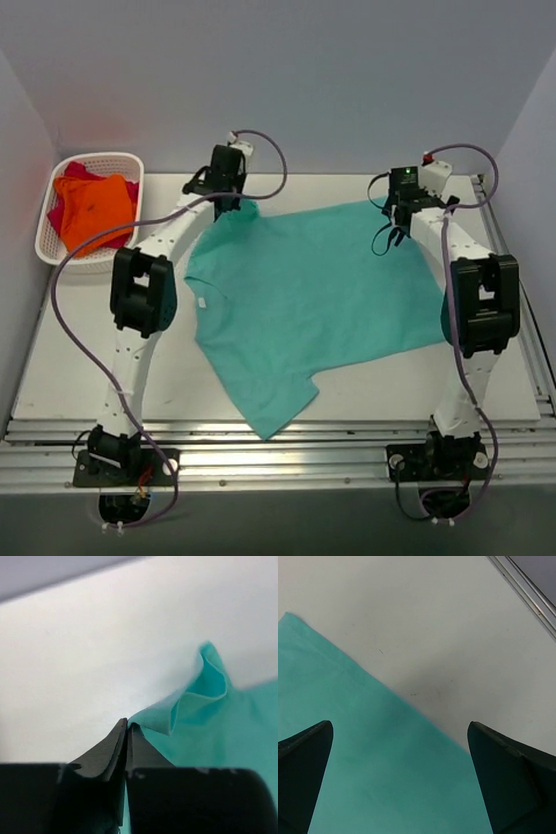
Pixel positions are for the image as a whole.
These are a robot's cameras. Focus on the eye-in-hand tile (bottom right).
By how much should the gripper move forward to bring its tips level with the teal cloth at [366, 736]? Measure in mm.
about 44 mm

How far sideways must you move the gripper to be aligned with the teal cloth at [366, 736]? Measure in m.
left by 0.033 m

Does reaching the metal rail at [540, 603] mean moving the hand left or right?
right

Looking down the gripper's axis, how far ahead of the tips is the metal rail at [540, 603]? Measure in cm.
about 19.0 cm

